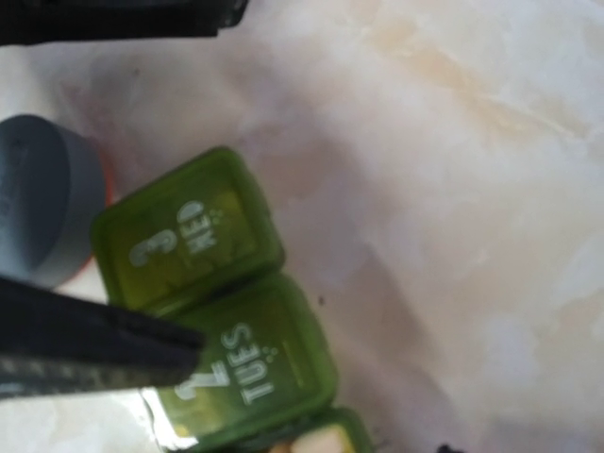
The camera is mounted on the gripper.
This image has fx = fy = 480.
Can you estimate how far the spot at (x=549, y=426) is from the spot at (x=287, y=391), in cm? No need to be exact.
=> 6 cm
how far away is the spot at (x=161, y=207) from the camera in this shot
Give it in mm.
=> 102 mm
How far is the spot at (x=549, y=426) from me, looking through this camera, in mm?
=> 98 mm
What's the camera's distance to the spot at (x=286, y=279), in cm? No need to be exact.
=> 9 cm
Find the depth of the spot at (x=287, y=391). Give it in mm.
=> 89 mm
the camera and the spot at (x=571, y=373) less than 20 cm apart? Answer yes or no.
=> yes
